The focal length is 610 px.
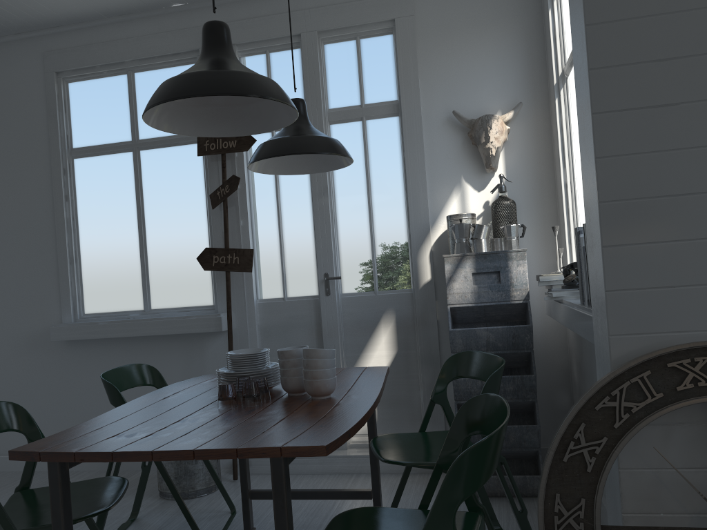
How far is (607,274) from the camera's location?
2.03m

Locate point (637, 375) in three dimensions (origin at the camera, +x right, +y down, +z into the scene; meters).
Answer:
(0.91, 0.32, 1.96)

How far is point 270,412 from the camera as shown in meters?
2.38

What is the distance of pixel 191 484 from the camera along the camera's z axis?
4167mm

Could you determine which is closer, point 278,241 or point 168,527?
point 168,527

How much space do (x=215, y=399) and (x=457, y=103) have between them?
2834 millimetres

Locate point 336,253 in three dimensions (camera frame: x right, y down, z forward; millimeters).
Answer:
(-129, -171, 4663)

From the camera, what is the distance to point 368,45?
4629mm

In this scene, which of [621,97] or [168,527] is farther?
[168,527]

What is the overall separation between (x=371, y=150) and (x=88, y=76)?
97.9 inches

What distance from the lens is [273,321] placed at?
478cm

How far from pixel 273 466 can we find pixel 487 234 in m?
2.57

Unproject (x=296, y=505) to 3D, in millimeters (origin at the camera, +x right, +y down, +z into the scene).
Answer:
(-363, 1462, 3899)

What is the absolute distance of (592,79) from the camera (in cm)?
204

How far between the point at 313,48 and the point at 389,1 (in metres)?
0.65

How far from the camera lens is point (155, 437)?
209 centimetres

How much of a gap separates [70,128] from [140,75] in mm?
764

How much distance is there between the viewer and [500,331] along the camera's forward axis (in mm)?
3700

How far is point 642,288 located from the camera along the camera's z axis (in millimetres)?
2015

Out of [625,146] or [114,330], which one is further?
[114,330]

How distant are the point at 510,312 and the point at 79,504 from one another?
8.54ft

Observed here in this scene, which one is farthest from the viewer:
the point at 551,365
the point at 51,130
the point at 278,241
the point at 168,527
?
the point at 51,130

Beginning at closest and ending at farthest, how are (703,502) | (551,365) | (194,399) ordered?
(703,502) < (194,399) < (551,365)
